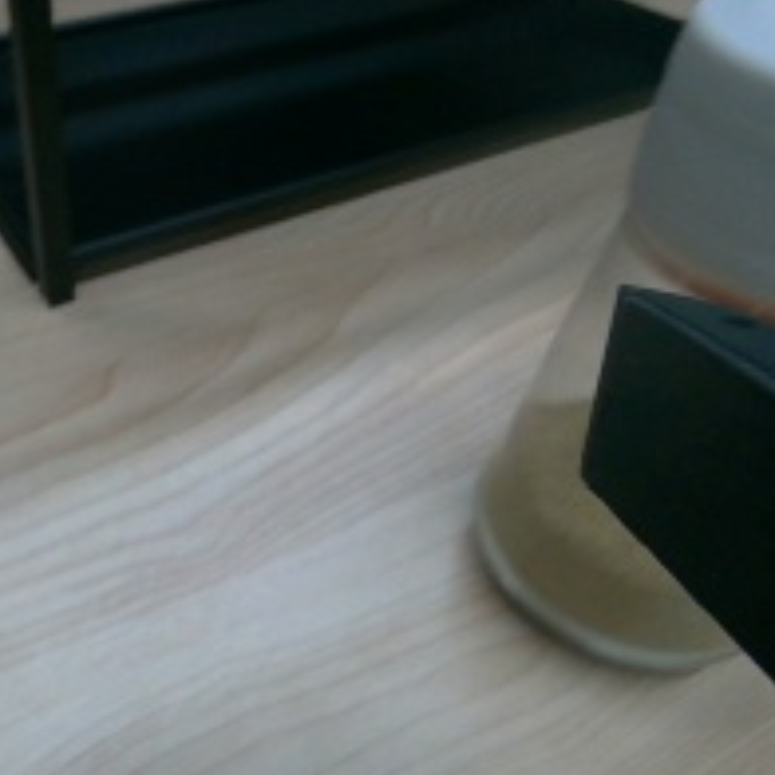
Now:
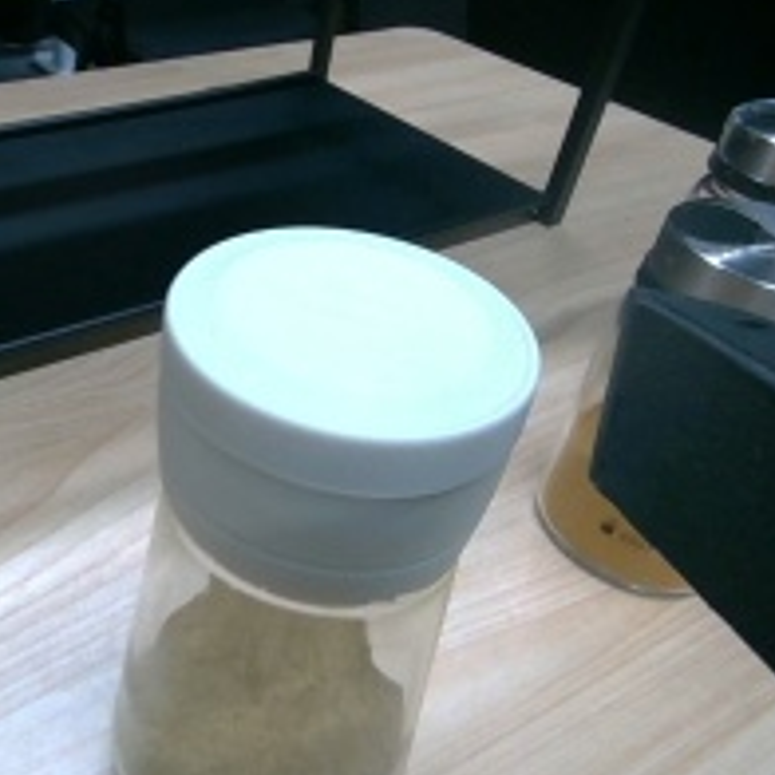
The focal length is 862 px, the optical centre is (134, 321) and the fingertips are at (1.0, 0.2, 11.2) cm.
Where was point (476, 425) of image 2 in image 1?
out of view
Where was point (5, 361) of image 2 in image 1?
[253, 214]
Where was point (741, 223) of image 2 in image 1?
out of view
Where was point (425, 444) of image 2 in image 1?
out of view
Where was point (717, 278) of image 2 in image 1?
out of view
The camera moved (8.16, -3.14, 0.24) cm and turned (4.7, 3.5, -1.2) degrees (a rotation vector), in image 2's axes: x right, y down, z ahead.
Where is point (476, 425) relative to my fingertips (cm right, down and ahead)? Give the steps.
Same point in image 1: out of view, so can't triangulate
Depth ≈ 11.6 cm
Right of the camera = (x - centre x) × depth / focal length = (476 - 134) × 11.6 / 862 = 4.6 cm
Down from the camera = (y - centre y) × depth / focal length = (425 - 321) × 11.6 / 862 = 1.4 cm
From the fingertips = (right, down, depth) - fingertips = (4.6, 1.4, 11.6) - (1.0, 0.2, 11.2) = (3.6, 1.2, 0.4) cm
Between the fingers? maybe
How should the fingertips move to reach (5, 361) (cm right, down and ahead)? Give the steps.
Same point in image 1: (253, 214)
Lens distortion: small
Without the rotation = (253, 214) rotated by (-4.7, -3.5, 1.2) degrees = (201, 288)
Disparity in x = 201 - 5 = 196 px
Pixels from centre = 201 - 134 = 67 px
Depth = (focal length × move right - pixels from centre × move ahead) / disparity = (862 × 8.16 - 67 × 0.24) / 196 = (7033.92 - 16.08) / 196 = 7017.84 / 196 = 35.8 cm
Right of the camera = (x - centre x) × depth / focal length = (5 - 134) × 35.8 / 862 = -5.4 cm
Down from the camera = (y - centre y) × depth / focal length = (361 - 321) × 35.8 / 862 = 1.7 cm
From the fingertips = (right, down, depth) - fingertips = (-5.4, 1.7, 35.8) - (1.0, 0.2, 11.2) = (-6.4, 1.5, 24.6) cm
Between the fingers? no
